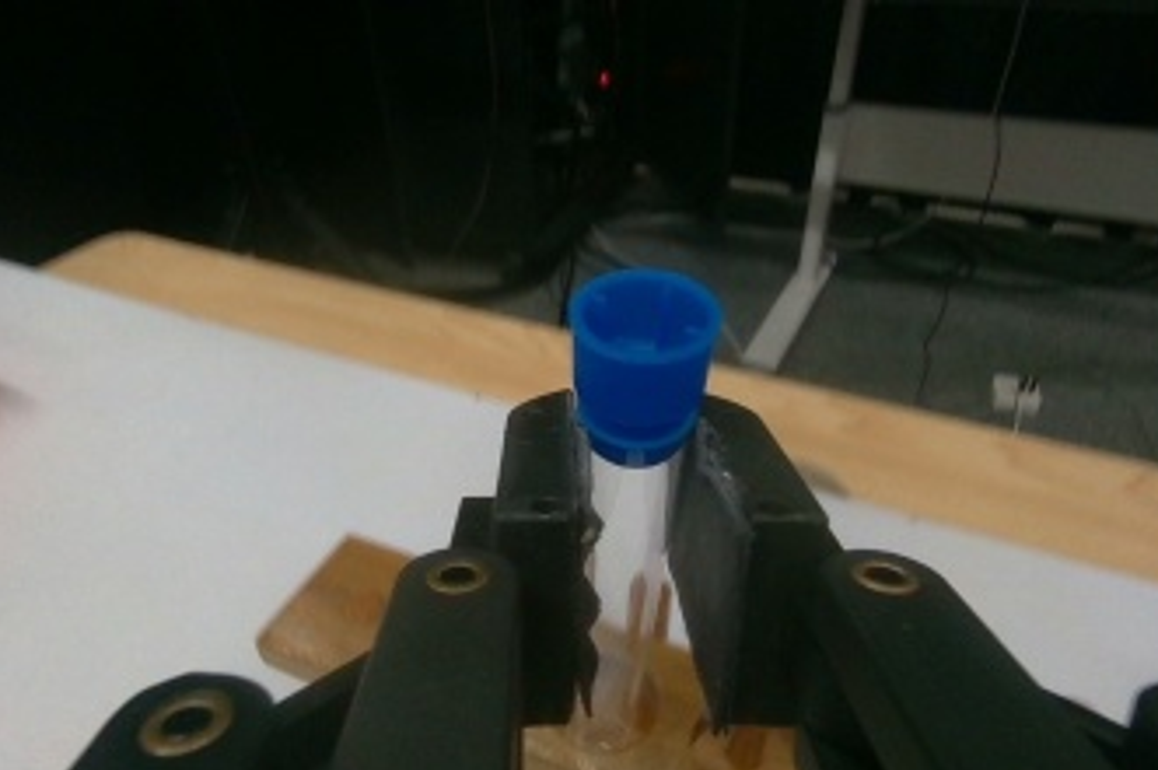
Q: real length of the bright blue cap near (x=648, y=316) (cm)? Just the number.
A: 2.0
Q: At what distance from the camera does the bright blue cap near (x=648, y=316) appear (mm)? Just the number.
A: 76
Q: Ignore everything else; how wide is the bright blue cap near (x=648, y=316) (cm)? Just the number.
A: 1.3
